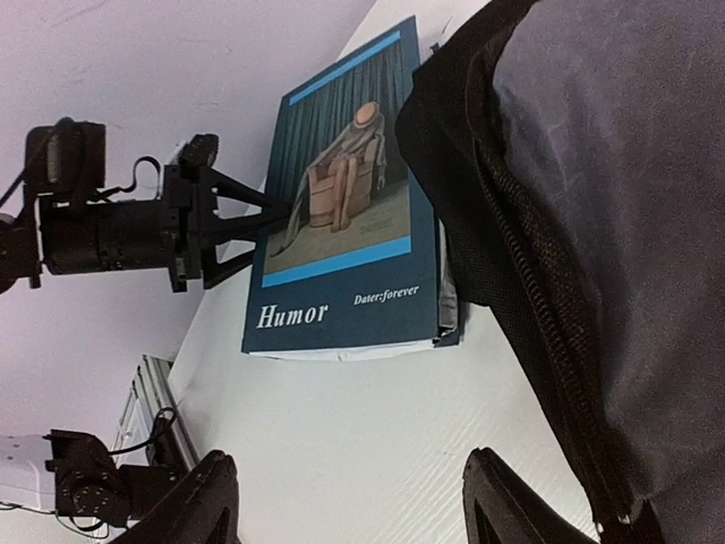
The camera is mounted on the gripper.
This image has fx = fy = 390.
Query: Need depth of the spot at [192, 314] from the camera.
Result: Looks like 0.491 metres.
Query: what depth is the spot at [306, 217] at
Result: 0.296 metres or so.
Query: Tell me the distance from the viewpoint to the spot at [300, 345].
Result: The spot at [300, 345] sits about 0.258 metres away.
